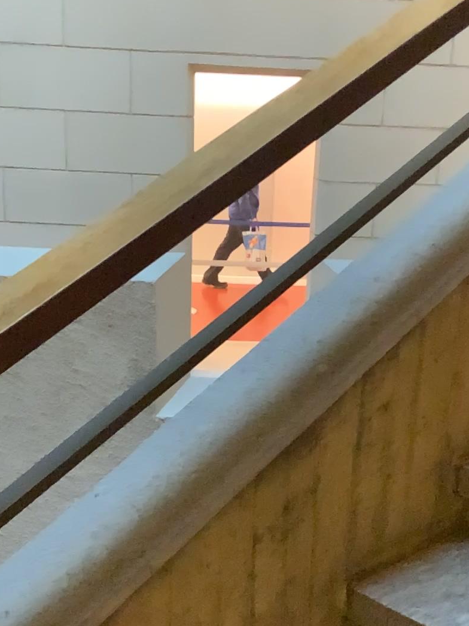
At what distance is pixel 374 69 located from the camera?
1594mm

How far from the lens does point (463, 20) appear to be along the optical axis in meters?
1.72

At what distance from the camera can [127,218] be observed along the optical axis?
52.4 inches

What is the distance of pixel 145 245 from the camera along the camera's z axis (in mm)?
1321

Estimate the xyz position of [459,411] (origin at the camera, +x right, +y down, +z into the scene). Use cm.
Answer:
(44, 19, 185)

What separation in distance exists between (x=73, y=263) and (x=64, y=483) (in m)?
0.34

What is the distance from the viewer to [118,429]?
1561mm

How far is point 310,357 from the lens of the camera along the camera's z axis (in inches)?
65.0

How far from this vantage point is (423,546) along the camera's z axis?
5.98ft

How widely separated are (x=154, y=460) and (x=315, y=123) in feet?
1.96

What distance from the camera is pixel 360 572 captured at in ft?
5.61

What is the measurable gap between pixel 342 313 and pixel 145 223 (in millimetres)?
543

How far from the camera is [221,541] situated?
1452mm

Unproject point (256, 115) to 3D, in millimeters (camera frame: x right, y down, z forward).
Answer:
(36, -311, 1540)

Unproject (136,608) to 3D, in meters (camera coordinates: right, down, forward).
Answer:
(-0.14, 0.43, 1.36)
